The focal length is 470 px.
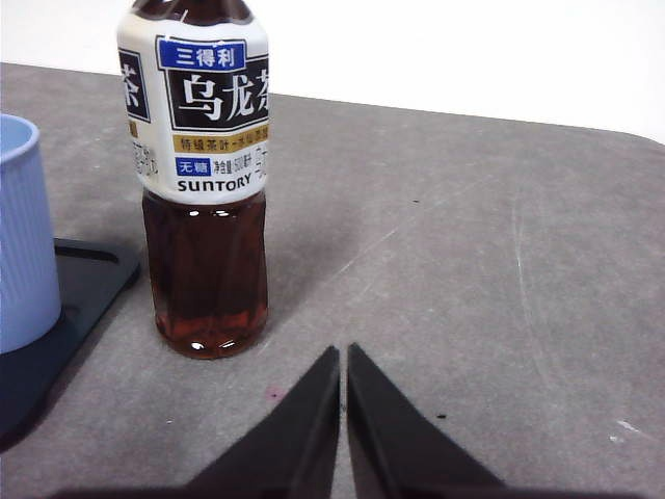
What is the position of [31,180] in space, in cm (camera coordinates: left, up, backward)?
(14.3, 3.2, -21.8)

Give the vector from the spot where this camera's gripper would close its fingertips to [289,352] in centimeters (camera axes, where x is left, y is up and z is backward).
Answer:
(3.1, -3.2, -15.1)

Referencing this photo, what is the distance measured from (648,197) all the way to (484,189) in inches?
7.32

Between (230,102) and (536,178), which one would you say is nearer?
(230,102)

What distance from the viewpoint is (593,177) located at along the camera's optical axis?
0.538m

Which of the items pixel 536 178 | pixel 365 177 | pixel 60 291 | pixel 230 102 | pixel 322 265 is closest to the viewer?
pixel 230 102

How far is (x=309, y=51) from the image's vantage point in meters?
0.641

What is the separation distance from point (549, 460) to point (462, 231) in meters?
0.214

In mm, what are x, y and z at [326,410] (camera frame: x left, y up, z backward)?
(3, -32, -92)

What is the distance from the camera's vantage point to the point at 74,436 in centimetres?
21.8

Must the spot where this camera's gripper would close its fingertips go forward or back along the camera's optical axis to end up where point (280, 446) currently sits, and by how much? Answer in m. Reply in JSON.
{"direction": "back", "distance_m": 0.047}

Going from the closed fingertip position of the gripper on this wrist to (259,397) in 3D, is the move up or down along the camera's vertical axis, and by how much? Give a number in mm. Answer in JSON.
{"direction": "down", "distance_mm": 49}

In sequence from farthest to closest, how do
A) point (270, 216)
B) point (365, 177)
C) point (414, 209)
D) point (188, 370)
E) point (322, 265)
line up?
point (365, 177) > point (414, 209) > point (270, 216) > point (322, 265) > point (188, 370)

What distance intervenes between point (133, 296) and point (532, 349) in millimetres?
255

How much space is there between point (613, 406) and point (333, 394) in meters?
0.235

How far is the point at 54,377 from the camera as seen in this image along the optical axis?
234 mm

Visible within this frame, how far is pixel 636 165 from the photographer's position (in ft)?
1.905

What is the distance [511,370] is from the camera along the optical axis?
28.0 centimetres

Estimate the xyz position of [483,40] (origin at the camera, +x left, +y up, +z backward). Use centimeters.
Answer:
(-18.9, 27.6, -62.3)

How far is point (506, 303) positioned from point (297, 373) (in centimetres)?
16.1

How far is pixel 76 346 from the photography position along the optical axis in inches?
9.92

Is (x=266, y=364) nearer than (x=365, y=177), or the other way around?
(x=266, y=364)

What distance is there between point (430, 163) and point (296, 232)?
21.3 cm

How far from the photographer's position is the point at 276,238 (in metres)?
0.372

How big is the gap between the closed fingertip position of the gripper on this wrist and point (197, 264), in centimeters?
12.3

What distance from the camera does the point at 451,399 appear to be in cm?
25.8

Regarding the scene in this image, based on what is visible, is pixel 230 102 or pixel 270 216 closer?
pixel 230 102
